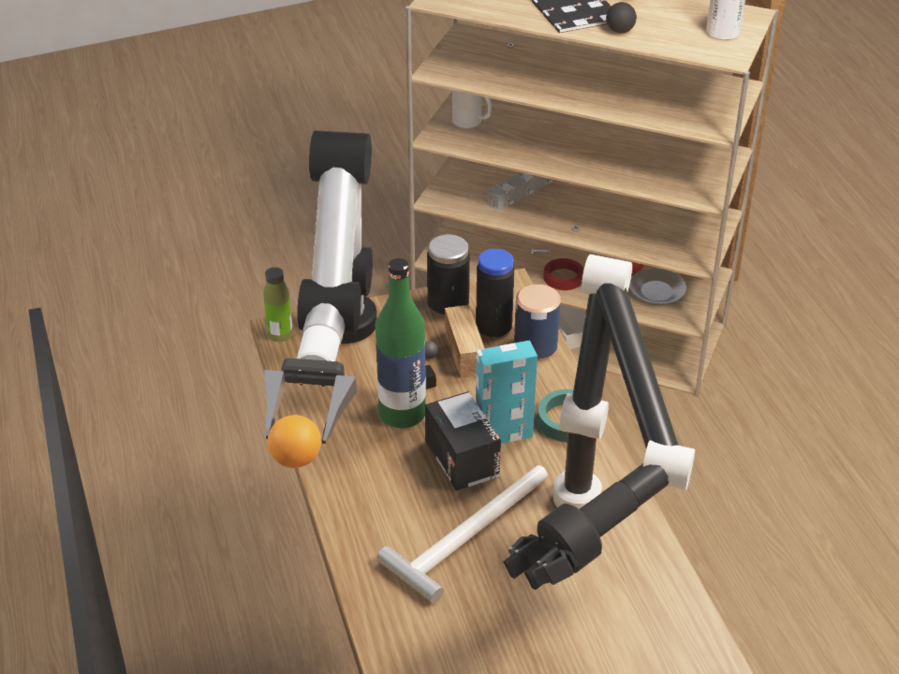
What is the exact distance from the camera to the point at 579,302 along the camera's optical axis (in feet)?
11.851

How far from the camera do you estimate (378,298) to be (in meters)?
2.558

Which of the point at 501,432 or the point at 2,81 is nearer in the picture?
the point at 501,432

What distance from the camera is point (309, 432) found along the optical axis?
2.051 meters

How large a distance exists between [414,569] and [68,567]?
0.475m

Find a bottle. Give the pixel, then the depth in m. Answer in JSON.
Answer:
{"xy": [277, 306], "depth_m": 2.416}

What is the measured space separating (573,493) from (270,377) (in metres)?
0.484

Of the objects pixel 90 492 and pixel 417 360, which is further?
pixel 90 492

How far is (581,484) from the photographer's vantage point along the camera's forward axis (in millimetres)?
2138

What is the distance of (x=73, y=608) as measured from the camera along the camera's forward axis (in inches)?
74.95

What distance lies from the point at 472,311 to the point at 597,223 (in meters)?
1.101

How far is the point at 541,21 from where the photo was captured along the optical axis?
3.194m

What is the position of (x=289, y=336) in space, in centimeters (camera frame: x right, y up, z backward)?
(-27.3, 0.1, -247.2)

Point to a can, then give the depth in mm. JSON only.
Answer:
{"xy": [537, 318], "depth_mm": 2370}

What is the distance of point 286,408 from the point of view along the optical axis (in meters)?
2.342

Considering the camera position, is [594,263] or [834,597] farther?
[834,597]

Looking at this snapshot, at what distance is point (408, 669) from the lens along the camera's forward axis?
195.4 cm

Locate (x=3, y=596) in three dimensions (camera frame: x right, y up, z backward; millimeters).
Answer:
(-970, -565, -3143)

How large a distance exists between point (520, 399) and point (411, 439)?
0.191 meters
